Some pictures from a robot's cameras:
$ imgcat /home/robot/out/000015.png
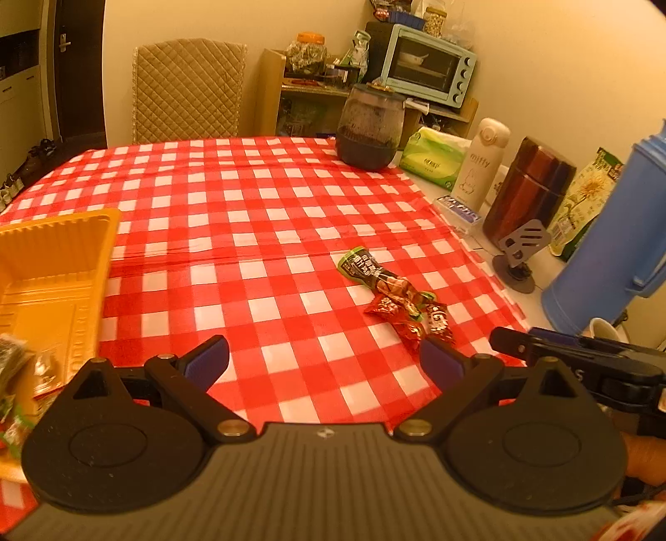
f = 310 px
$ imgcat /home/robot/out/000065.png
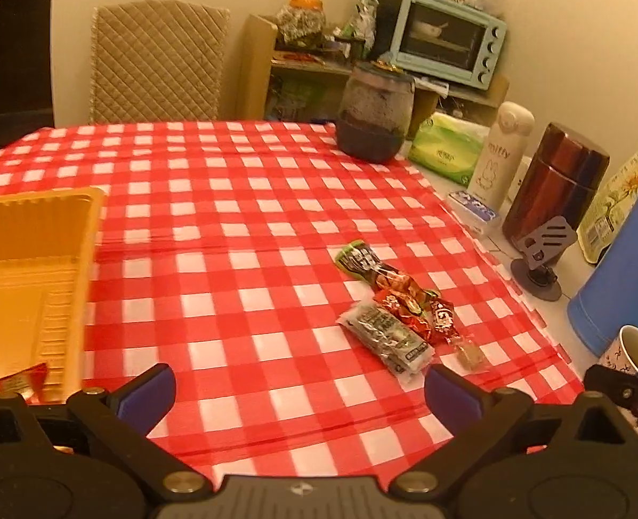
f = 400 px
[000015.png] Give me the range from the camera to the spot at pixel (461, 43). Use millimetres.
1060
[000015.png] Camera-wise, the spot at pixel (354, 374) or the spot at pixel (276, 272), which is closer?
spot at pixel (354, 374)
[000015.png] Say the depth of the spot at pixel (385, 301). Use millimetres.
324
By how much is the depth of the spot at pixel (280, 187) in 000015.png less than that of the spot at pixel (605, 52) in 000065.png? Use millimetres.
352
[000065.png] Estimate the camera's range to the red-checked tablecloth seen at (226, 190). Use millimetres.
515
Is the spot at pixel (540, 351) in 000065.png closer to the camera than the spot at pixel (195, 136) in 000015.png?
yes
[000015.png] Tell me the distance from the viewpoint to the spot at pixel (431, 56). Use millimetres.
1069
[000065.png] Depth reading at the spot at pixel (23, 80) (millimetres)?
2207
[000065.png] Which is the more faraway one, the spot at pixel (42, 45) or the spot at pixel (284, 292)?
spot at pixel (42, 45)
